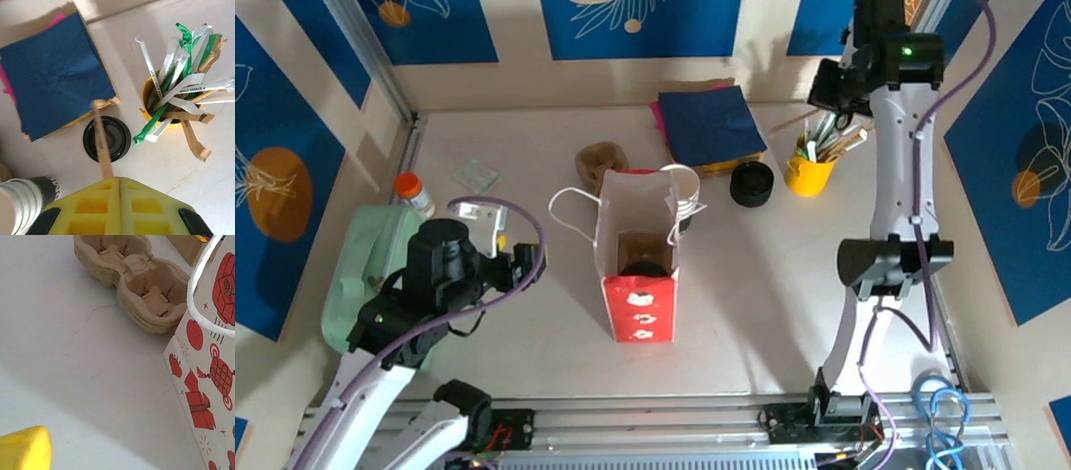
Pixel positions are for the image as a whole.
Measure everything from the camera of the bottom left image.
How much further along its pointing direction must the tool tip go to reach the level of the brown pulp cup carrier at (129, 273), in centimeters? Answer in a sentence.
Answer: Measured along the approach axis, the fingertips are short of the brown pulp cup carrier at (129, 273) by 32 cm.
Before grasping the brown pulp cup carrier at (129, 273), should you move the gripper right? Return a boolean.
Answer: False
